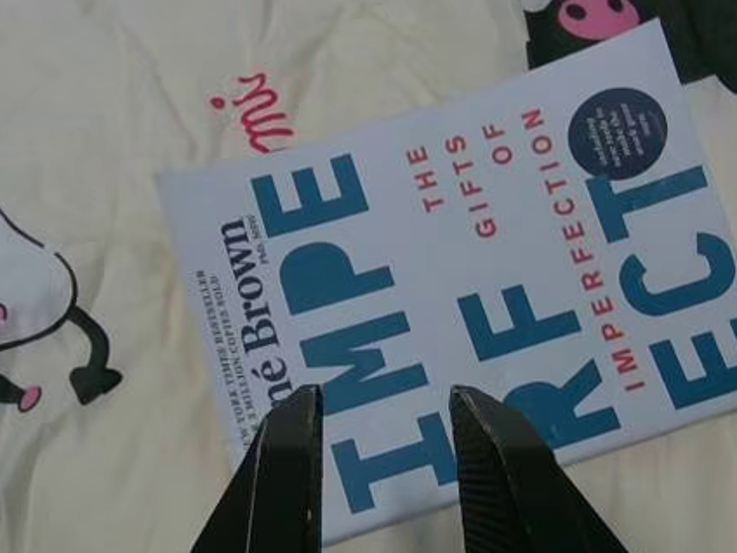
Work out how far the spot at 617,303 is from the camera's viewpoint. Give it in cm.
25.6 cm.
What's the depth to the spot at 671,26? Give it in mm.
353 mm.
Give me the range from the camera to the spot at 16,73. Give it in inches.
12.9 in.
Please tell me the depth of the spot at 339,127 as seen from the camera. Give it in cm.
33.0 cm.
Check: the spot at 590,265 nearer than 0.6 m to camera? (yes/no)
Yes.
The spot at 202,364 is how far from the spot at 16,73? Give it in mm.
174 mm.
